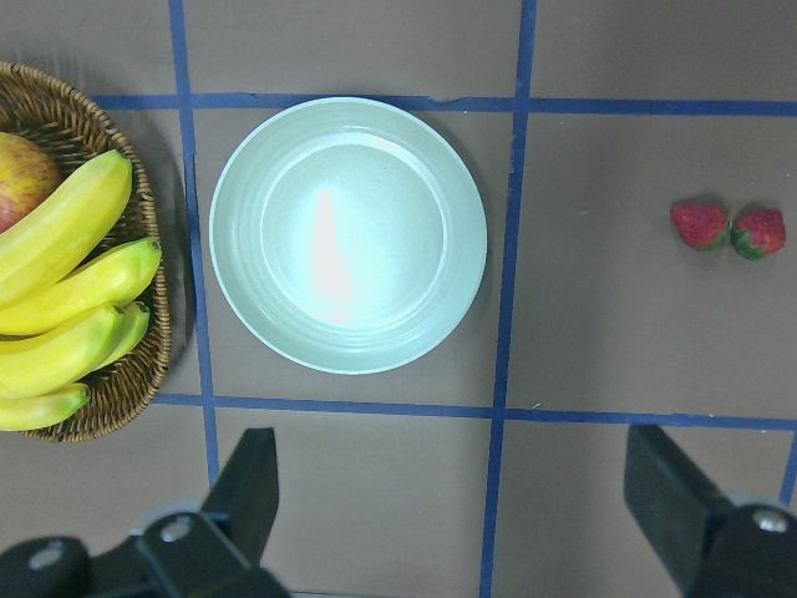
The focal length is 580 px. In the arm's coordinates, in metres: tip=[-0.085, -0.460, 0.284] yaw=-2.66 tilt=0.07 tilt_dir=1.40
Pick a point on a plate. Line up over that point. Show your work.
Plate: pixel (350, 231)
Going straight down, the gripper lands at: (447, 253)
Gap right in the image ~ -0.071 m
Gap up in the image ~ 0.017 m
Image right, in the arm's axes = (cos(yaw), sin(yaw)) = (cos(-2.66), sin(-2.66)) = (-0.886, -0.463)
Image up, in the arm's axes = (-sin(yaw), cos(yaw)) = (0.463, -0.886)
Move = gap right * image right + gap up * image up = -0.071 * (-0.886, -0.463) + 0.017 * (0.463, -0.886) = (0.071, 0.018) m
New position = tip + move = (-0.085, -0.460) + (0.071, 0.018) = (-0.014, -0.442) m
Distance to move = sqrt(0.071**2 + 0.018**2) = 0.073 m
Already lined up (within 0.02 m)? 0.073 >= 0.02, so no
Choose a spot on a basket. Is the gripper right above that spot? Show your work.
Basket: pixel (42, 109)
Going straight down, the gripper lands at: (447, 253)
Gap right in the image ~ -0.284 m
Gap up in the image ~ 0.106 m
Image right, in the arm's axes = (cos(yaw), sin(yaw)) = (cos(-2.66), sin(-2.66)) = (-0.886, -0.463)
Image up, in the arm's axes = (-sin(yaw), cos(yaw)) = (0.463, -0.886)
Move = gap right * image right + gap up * image up = -0.284 * (-0.886, -0.463) + 0.106 * (0.463, -0.886) = (0.301, 0.038) m
New position = tip + move = (-0.085, -0.460) + (0.301, 0.038) = (0.216, -0.422) m
Distance to move = sqrt(0.301**2 + 0.038**2) = 0.303 m
Lined up (within 0.02 m)? 0.303 >= 0.02, so no
